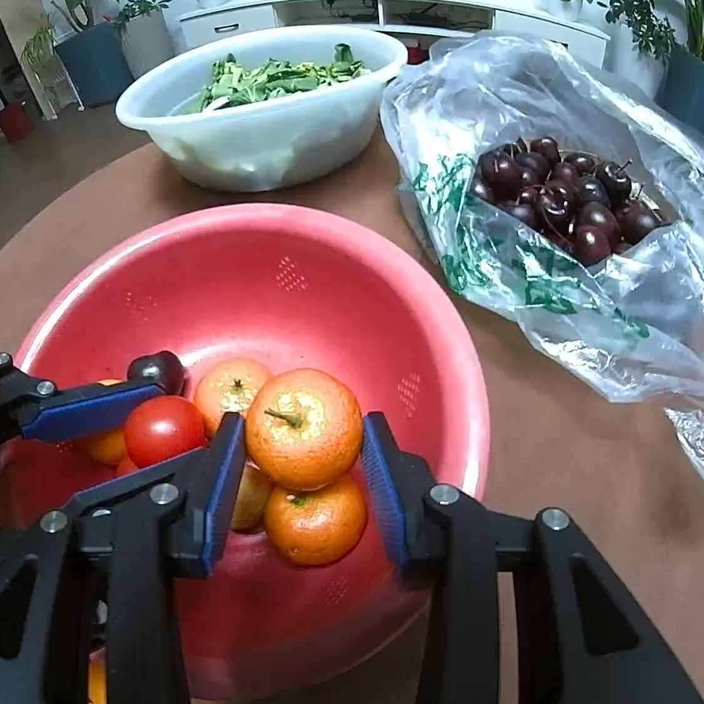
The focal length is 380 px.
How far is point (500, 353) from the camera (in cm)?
17.3
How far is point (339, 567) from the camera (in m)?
0.114
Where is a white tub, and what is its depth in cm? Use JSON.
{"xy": [292, 139], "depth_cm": 21.9}
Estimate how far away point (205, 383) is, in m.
0.152
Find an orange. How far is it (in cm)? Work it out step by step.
Location: (305, 421)
Edges: (303, 368), (303, 490)
Apparent size = 490 - 368 = 122 px
Physical size ~ 3.8 cm
Depth = focal length * physical size / apparent size = 380 * 3.8 / 122 = 11.8 cm
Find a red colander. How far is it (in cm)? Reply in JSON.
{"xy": [281, 285], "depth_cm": 18.2}
